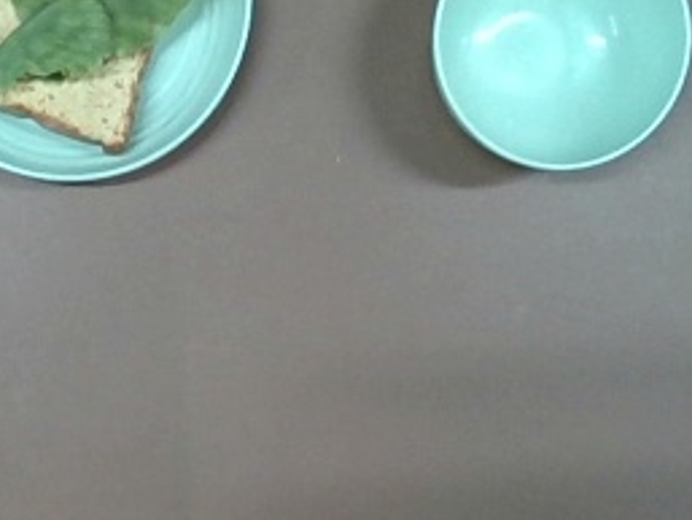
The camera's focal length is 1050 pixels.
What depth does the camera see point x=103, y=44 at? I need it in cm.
About 55.5 cm
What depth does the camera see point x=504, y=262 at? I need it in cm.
About 63.0 cm
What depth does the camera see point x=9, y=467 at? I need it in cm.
About 57.5 cm
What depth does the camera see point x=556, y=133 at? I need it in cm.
About 61.7 cm
